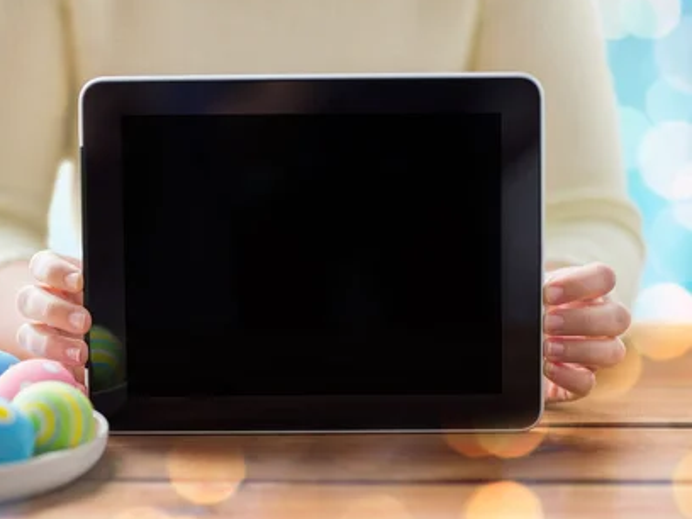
[INFO] the tablet computer at x=314, y=251 width (real): 25.1 centimeters
[INFO] the tablet computer at x=314, y=251 z distance from camera: 90.7 centimeters
